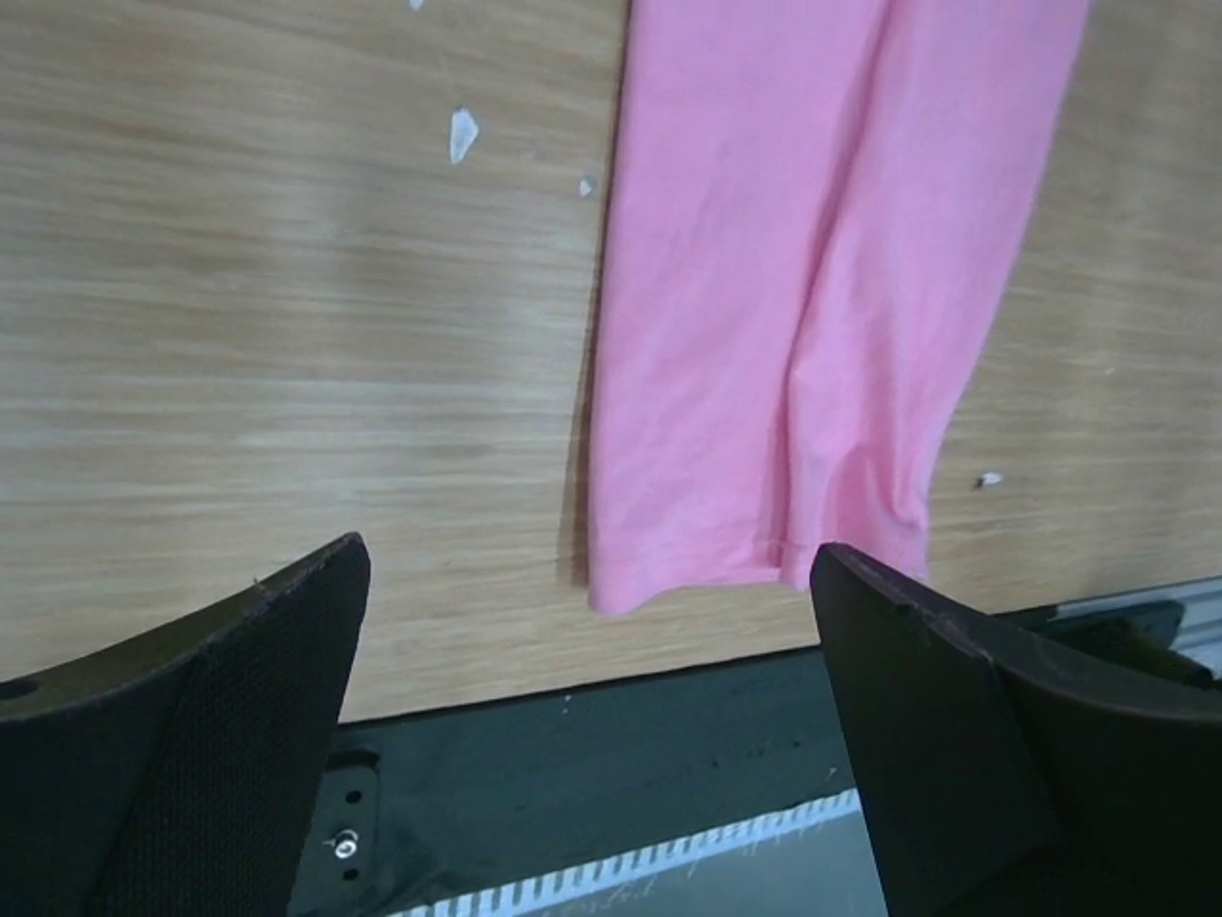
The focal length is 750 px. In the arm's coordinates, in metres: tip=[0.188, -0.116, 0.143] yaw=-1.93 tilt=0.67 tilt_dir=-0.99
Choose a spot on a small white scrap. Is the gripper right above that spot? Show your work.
Small white scrap: at (464, 128)
Where the gripper would land: (431, 390)
Gap right in the picture ≈ 0.018 m
Gap up in the picture ≈ 0.087 m
Picture right, in the arm's axes = (cos(yaw), sin(yaw)) = (cos(-1.93), sin(-1.93)) = (-0.352, -0.936)
Picture up, in the arm's axes = (-sin(yaw), cos(yaw)) = (0.936, -0.352)
Move = gap right × picture right + gap up × picture up = 0.018 × (-0.352, -0.936) + 0.087 × (0.936, -0.352) = (0.075, -0.047) m
New position = tip + move = (0.188, -0.116) + (0.075, -0.047) = (0.263, -0.163) m
Length of the move = √(0.075² + (-0.047)²) = 0.089 m
Lined up (within 0.02 m)? 0.089 ≥ 0.02, so no
